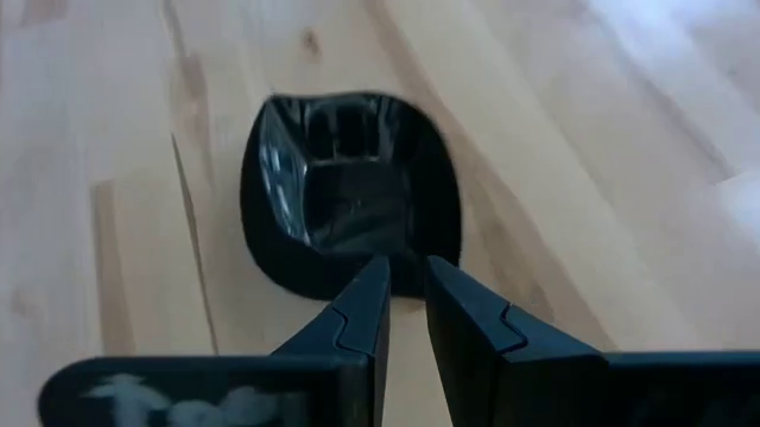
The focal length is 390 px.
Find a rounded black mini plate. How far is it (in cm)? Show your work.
Pixel: (349, 191)
Edge pixels: (241, 197), (457, 194)
Size in the image = sqrt((457 - 241)^2 + (197 - 194)^2) = 216 px
Real size ≈ 8.2 cm
Depth = focal length * real size / size in the image = 390 * 8.2 / 216 = 14.8 cm
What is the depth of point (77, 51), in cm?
22.4
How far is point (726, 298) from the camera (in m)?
0.148
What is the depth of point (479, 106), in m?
0.190
